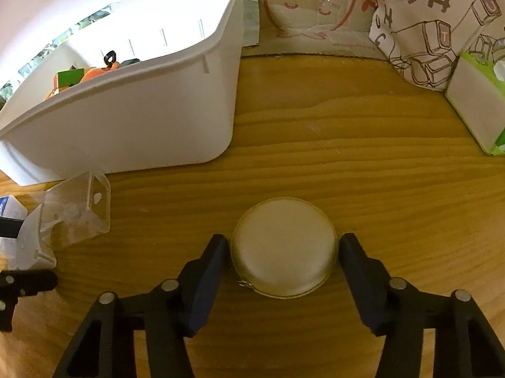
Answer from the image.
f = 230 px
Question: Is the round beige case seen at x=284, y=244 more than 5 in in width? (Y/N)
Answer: N.

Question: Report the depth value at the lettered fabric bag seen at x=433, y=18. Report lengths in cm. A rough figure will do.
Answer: 15 cm.

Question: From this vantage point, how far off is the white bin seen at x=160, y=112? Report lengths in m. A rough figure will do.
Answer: 0.10 m.

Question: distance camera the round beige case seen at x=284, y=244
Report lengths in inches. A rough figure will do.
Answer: 4 in.

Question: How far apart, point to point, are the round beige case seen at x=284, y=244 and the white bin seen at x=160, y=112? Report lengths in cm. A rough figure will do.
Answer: 9 cm.

